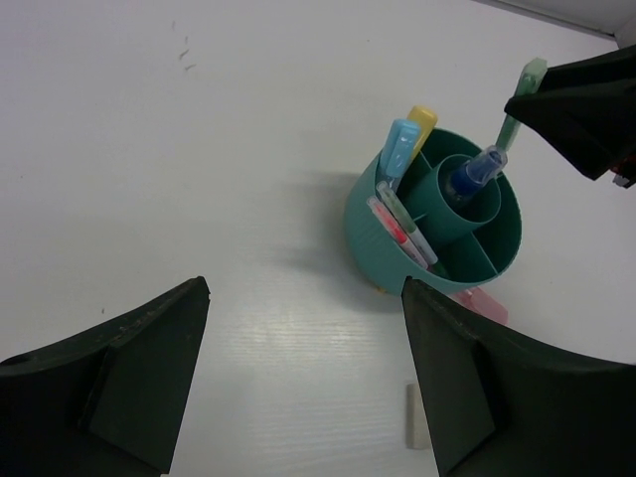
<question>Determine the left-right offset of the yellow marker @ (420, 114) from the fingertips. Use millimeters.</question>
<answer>It comes to 88 millimeters right.</answer>
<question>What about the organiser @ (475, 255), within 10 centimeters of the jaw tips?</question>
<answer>No.</answer>
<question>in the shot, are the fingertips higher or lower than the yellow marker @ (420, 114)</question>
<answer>The fingertips are lower in the shot.</answer>
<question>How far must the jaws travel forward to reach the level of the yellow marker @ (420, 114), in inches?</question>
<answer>About 7.6 inches along the axis.</answer>
